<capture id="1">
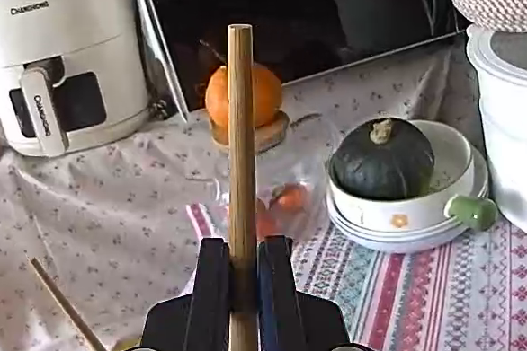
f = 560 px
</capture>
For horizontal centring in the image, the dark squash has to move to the left.
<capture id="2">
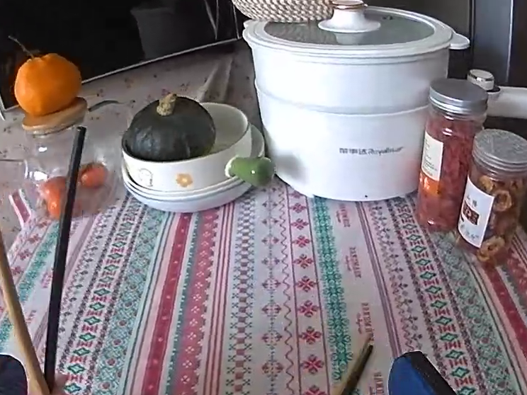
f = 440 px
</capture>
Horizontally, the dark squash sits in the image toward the left.
